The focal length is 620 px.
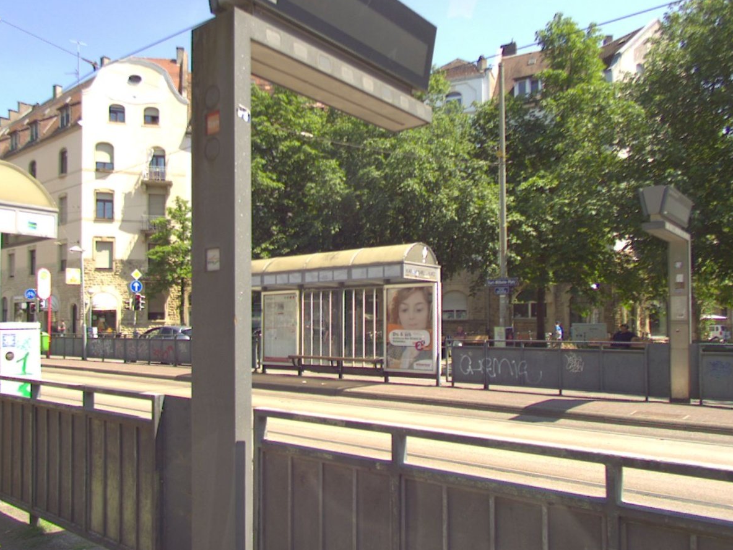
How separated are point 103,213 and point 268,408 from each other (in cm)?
3671

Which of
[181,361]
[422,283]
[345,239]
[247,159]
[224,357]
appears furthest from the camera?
[345,239]

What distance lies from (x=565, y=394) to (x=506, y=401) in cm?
180

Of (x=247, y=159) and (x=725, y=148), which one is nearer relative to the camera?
(x=247, y=159)

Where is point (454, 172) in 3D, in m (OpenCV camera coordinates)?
(3.19, -3.66, 23.54)

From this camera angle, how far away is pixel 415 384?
13306mm

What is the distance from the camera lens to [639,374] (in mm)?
10838

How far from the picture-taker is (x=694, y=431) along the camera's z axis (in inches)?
338

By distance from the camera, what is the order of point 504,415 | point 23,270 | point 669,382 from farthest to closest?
point 23,270
point 669,382
point 504,415

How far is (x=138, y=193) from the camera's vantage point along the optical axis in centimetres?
4334

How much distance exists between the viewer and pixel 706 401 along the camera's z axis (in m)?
10.3

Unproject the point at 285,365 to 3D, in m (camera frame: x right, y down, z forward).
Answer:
(-2.07, 2.23, 15.39)

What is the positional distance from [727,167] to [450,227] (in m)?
8.19

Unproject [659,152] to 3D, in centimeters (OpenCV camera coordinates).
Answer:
(781, -319, 1783)

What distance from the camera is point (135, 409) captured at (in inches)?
411

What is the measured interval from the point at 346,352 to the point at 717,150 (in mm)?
14692

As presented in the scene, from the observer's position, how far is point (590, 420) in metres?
9.37

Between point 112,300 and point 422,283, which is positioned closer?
point 422,283

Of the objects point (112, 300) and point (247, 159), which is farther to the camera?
point (112, 300)

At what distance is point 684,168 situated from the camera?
19521 millimetres

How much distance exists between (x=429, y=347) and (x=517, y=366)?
73.1 inches

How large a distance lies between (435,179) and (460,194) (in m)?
1.09

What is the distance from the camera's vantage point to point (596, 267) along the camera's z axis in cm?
2513
